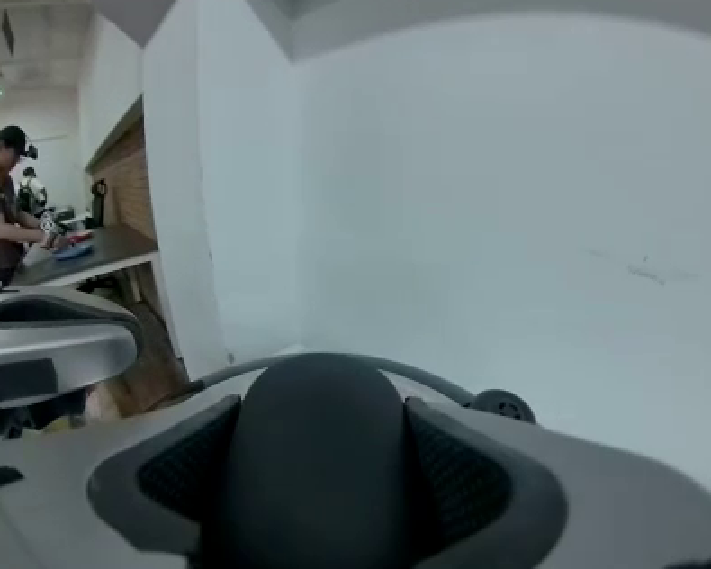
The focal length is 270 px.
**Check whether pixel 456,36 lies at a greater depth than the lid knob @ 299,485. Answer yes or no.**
Yes

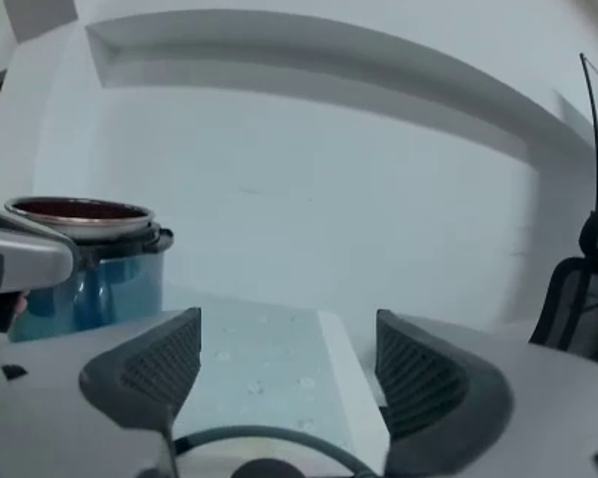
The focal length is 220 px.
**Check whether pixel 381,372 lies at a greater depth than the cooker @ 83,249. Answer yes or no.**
No

